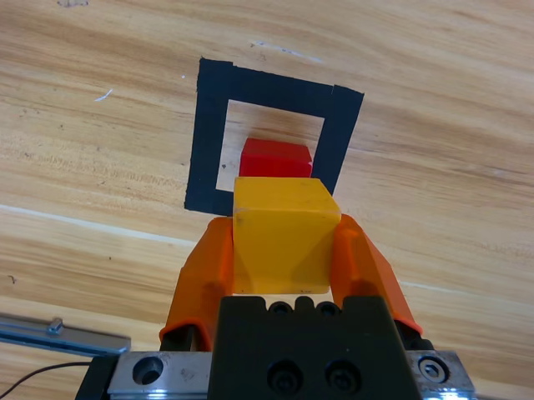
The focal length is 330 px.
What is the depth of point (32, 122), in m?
0.217
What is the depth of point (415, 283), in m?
0.261
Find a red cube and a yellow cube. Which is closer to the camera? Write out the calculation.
Red cube: at (275, 157), depth ≈ 18.4 cm
Yellow cube: at (283, 237), depth ≈ 12.8 cm
Depths: 12.8 < 18.4
Answer: yellow cube
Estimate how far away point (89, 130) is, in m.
0.217
